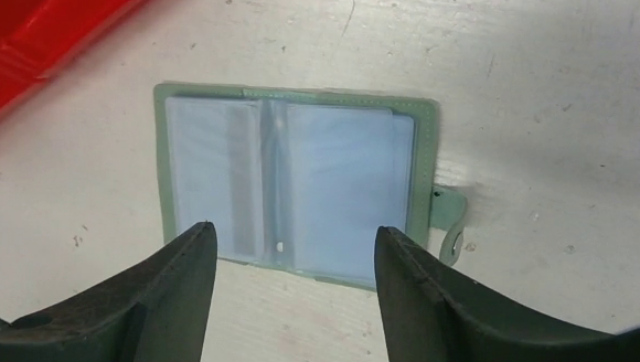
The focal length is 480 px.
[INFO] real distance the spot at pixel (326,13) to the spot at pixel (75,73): 171 millimeters
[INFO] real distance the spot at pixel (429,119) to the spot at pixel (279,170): 85 millimeters
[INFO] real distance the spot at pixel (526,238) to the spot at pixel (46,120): 303 millimeters
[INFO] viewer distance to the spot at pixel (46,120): 316 millimeters
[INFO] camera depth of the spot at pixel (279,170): 261 millimeters
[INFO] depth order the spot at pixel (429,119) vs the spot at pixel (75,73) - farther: the spot at pixel (75,73)
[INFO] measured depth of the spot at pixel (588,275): 222 millimeters
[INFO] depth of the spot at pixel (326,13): 229 millimeters
